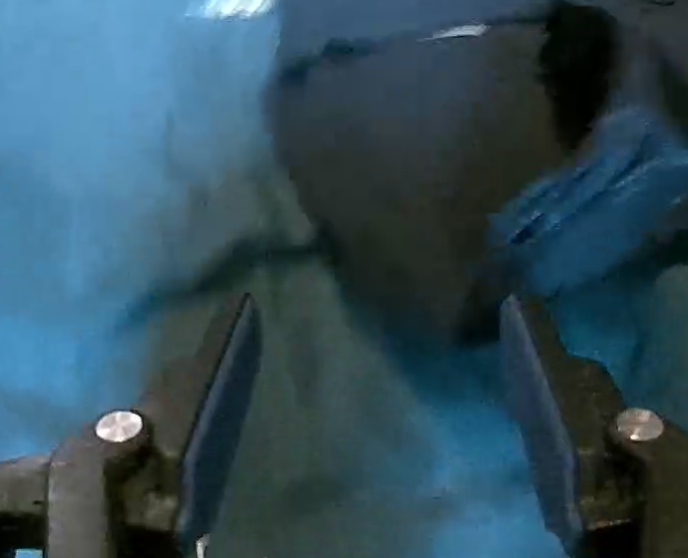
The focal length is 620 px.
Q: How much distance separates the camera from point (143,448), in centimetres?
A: It's 8.2 centimetres away.
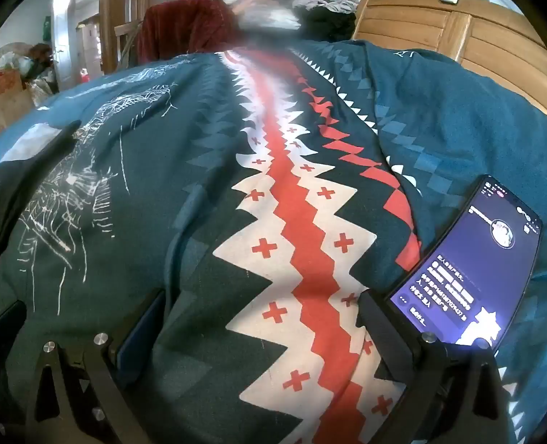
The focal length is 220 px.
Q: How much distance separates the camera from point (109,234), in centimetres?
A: It's 10.9 centimetres away.
